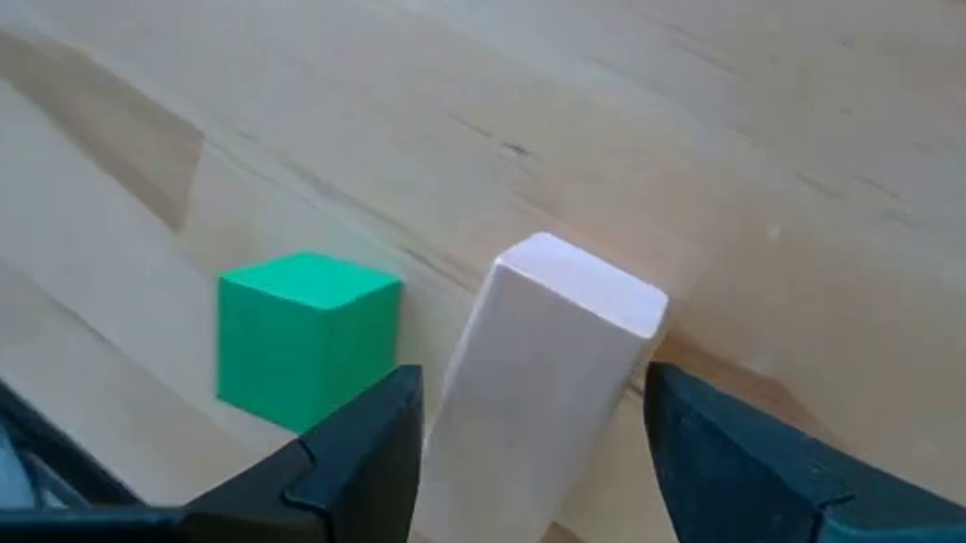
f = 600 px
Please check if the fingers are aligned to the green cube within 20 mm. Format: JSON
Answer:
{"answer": false}
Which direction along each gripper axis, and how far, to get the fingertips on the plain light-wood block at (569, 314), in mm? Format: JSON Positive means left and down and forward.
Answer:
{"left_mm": -3, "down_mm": -16, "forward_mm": -5}
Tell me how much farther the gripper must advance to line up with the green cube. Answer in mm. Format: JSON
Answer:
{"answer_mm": 16}
